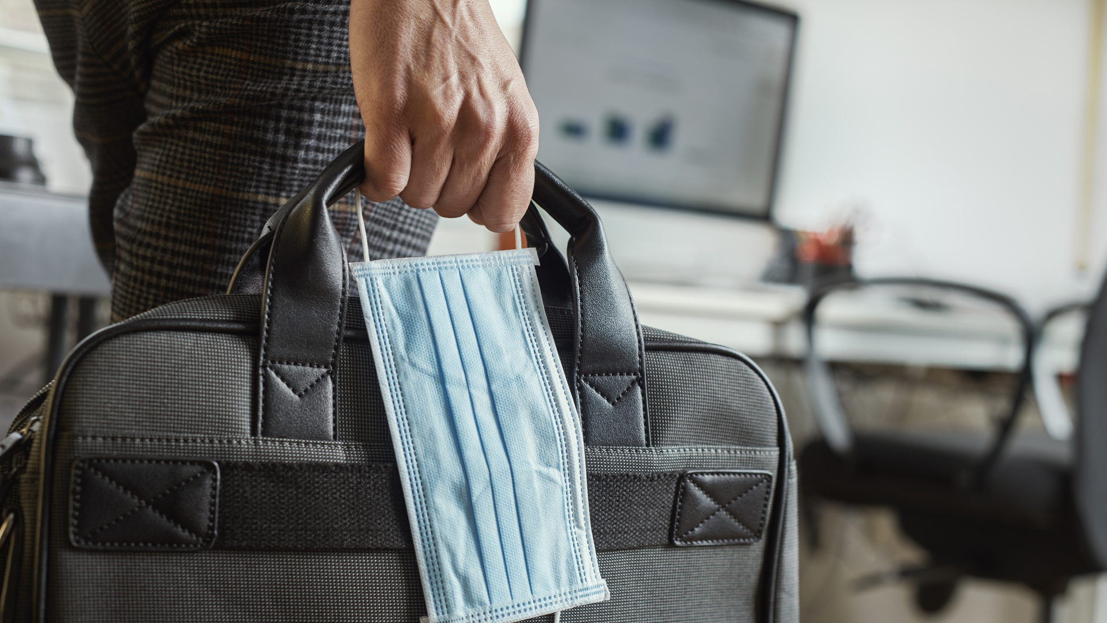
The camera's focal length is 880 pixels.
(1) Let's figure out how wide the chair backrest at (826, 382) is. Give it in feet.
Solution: My estimate is 1.2 feet.
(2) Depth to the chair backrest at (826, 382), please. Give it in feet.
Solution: Approximately 5.0 feet.
